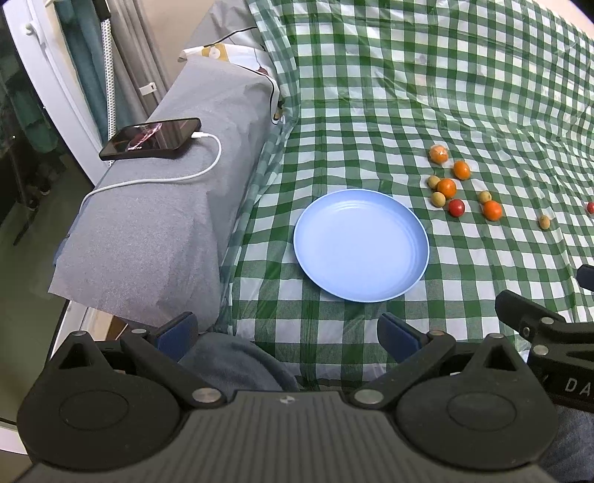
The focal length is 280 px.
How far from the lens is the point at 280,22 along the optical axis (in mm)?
490

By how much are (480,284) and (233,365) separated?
0.361m

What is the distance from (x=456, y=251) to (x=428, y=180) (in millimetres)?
158

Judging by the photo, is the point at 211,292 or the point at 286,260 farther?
the point at 286,260

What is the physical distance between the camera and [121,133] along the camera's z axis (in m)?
0.350

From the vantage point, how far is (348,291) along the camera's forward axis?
1.166 feet

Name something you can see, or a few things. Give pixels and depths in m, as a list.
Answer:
- phone (150, 138): 0.326 m

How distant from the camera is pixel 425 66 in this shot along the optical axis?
1.699 ft

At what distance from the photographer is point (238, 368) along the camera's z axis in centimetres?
28.1

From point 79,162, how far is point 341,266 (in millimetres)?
1016

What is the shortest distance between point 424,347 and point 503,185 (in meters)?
0.569

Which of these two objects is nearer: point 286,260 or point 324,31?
point 286,260

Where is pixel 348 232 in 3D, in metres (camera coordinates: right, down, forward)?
(0.088, -0.024, 0.409)

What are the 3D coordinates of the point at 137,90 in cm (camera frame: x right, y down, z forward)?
(-47.7, -49.3, 66.3)

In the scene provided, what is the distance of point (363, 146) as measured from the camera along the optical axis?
0.524 meters

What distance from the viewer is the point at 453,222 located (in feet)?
1.353

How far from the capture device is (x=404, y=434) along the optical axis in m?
0.044

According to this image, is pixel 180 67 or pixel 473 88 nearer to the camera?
pixel 473 88
